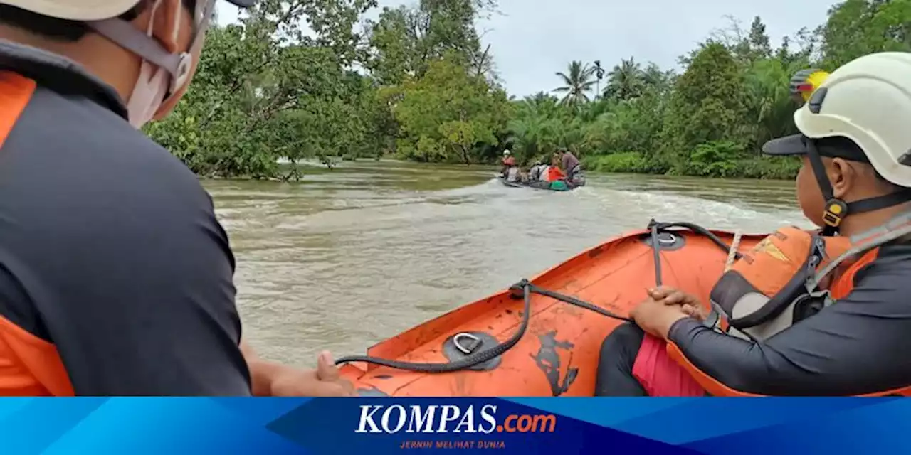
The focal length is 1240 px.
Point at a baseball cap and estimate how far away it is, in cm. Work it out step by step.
Position in the image: (820, 145)
Endpoints: (763, 145), (865, 153)
Span in pixels = sqrt((865 - 763)^2 + (153 - 145)^2) = 102 px
Actual span ≈ 16.7 cm
Distance = focal length * actual span / span in pixels = 1240 * 16.7 / 102 = 203.0 cm
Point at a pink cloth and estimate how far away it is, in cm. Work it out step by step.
Position in the image: (662, 371)
Endpoints: (638, 350), (700, 396)
Span in pixels = sqrt((700 - 638)^2 + (396 - 350)^2) = 77 px
Actual span ≈ 13.1 cm
Distance = focal length * actual span / span in pixels = 1240 * 13.1 / 77 = 211.0 cm
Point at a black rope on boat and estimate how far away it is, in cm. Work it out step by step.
Position in the image: (527, 313)
Endpoints: (335, 362), (712, 234)
Span in pixels = sqrt((712 - 335)^2 + (362 - 234)^2) = 398 px
Actual span ≈ 71.3 cm
Distance = focal length * actual span / span in pixels = 1240 * 71.3 / 398 = 222.1 cm
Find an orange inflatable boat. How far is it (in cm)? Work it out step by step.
Position in the image: (545, 319)
Endpoints: (359, 392), (764, 236)
Span in pixels = sqrt((764 - 359)^2 + (392 - 236)^2) = 434 px
Actual span ≈ 80.8 cm
Distance = focal length * actual span / span in pixels = 1240 * 80.8 / 434 = 230.9 cm
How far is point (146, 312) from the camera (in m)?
1.246
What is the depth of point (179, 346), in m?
1.265
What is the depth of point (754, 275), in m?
2.027
